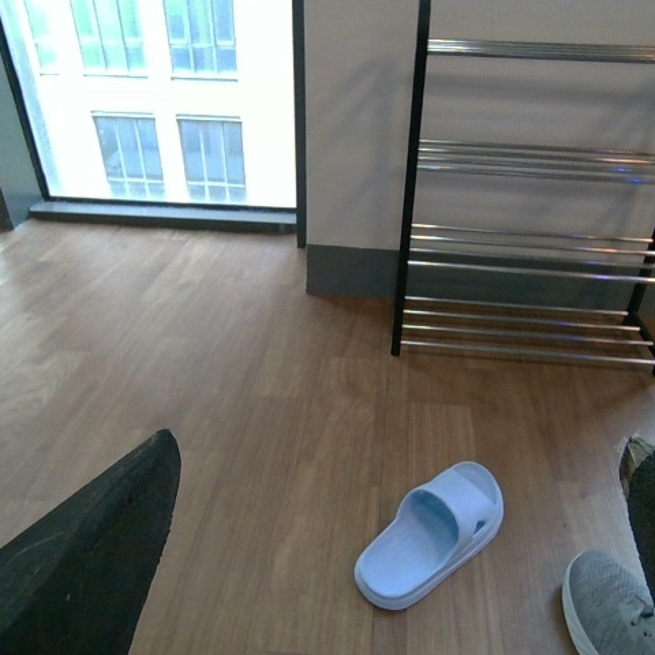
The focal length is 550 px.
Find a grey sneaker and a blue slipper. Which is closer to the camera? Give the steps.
Grey sneaker: at (606, 609), depth ≈ 56.0 cm
Blue slipper: at (431, 531), depth ≈ 64.9 cm
Comparison: 56.0 < 64.9
Closer: grey sneaker
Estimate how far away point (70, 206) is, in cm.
160.4
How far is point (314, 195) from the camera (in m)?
1.07
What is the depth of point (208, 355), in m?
1.00
